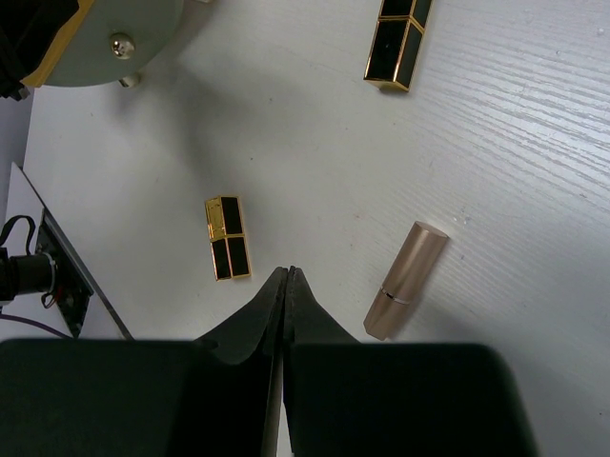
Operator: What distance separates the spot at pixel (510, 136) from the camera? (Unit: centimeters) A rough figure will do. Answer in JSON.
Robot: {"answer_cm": 21}
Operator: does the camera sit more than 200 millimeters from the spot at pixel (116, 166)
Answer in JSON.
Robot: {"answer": true}
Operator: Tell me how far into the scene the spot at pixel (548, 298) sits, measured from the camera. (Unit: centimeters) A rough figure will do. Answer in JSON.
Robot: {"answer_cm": 20}
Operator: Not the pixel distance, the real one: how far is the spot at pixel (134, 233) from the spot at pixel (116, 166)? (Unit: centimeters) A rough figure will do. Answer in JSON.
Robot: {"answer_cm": 10}
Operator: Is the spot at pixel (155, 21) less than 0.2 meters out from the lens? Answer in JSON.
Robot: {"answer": false}
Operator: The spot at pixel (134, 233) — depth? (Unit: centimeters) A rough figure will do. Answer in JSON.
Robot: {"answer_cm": 46}
